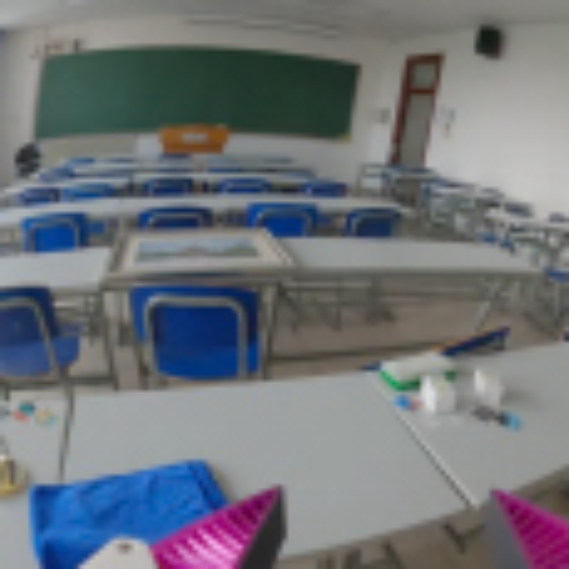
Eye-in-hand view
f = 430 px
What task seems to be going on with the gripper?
The gripper seems to be handling or folding a blue cloth on the table.

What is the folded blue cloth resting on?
The blue cloth is on the nearest grey-white table.

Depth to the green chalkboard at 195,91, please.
In this image, the depth of the green chalkboard at 195,91 is roughly 21.4 ft.

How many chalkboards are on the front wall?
One chalkboard

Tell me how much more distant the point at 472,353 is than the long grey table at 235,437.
Relative to the camera, the point at 472,353 is deeper than the long grey table at 235,437 by 1.0 ft.

